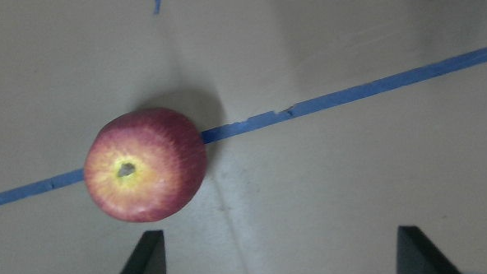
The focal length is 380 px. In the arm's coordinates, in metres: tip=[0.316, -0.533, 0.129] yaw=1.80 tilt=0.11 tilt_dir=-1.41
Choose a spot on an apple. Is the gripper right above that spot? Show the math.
Apple: at (145, 166)
Spot straight below the gripper: (285, 163)
Gap right in the image ≈ -0.083 m
Gap up in the image ≈ 0.012 m
Image right, in the arm's axes = (cos(yaw), sin(yaw)) = (cos(1.80), sin(1.80)) = (-0.227, 0.974)
Image up, in the arm's axes = (-sin(yaw), cos(yaw)) = (-0.974, -0.227)
Move = gap right × image right + gap up × image up = -0.083 × (-0.227, 0.974) + 0.012 × (-0.974, -0.227) = (0.007, -0.084) m
New position = tip + move = (0.316, -0.533) + (0.007, -0.084) = (0.323, -0.617) m
Distance to move = √(0.007² + (-0.084)²) = 0.084 m
Lined up (within 0.02 m)? 0.084 ≥ 0.02, so no
